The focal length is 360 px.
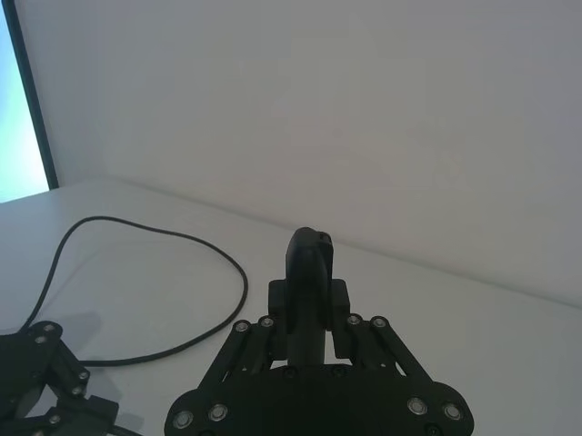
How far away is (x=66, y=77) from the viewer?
798 millimetres

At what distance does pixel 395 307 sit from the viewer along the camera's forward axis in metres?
0.458

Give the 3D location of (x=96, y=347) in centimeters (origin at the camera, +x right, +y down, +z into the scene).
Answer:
(-20.4, 13.7, 37.7)

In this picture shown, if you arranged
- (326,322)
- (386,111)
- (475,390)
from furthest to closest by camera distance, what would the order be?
(386,111) → (475,390) → (326,322)

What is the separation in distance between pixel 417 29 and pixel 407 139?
135 mm

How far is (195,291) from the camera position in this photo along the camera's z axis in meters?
0.460

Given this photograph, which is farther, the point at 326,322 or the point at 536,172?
the point at 536,172

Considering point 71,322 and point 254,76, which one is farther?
point 254,76

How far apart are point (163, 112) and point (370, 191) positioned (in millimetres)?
430

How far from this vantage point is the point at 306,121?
0.553m

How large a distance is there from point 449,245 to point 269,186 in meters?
0.310

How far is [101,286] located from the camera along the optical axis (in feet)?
1.527

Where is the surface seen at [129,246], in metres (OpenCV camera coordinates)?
(-0.247, 0.044, 0.554)

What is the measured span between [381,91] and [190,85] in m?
0.345

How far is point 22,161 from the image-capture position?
92.7cm

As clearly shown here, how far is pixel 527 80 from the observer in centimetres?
40.0

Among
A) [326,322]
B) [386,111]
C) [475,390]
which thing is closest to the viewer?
[326,322]

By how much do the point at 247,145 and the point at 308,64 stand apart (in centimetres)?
17.9

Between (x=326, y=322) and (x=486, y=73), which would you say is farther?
(x=486, y=73)

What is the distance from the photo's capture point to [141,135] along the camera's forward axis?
2.461ft

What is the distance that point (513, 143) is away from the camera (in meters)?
0.432

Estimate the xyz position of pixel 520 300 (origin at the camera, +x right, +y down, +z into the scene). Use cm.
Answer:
(30.7, 10.9, 47.0)

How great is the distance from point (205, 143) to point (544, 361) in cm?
59.8
